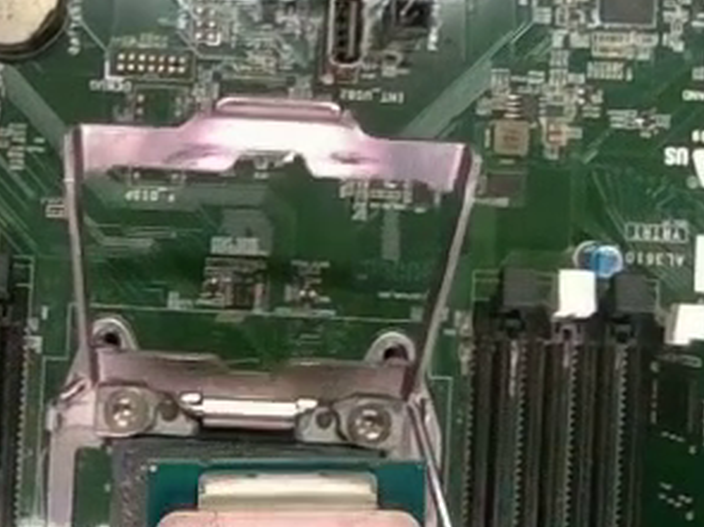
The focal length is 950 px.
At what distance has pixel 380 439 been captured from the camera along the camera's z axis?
0.185 m

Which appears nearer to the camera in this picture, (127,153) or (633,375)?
(127,153)

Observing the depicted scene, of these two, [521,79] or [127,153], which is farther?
[521,79]

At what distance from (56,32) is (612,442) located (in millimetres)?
135

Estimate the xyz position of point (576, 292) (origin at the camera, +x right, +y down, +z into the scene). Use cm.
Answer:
(4.0, 0.5, 17.6)

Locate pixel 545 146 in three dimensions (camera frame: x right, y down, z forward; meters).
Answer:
(0.038, -0.024, 0.194)

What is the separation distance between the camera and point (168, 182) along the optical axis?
7.19 inches

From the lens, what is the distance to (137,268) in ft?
0.600

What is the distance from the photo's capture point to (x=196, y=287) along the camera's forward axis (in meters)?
0.185

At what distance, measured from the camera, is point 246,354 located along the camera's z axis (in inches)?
7.32

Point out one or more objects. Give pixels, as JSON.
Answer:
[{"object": "socket", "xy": [127, 470]}]

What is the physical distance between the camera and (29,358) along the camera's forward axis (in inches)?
7.07

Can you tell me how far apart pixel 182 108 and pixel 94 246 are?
0.032 m

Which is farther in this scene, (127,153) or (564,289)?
(564,289)

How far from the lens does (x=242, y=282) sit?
18.6 centimetres

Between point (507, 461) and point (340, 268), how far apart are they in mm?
50

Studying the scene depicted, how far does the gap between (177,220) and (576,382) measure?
0.084 metres

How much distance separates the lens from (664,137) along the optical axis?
19.8 centimetres
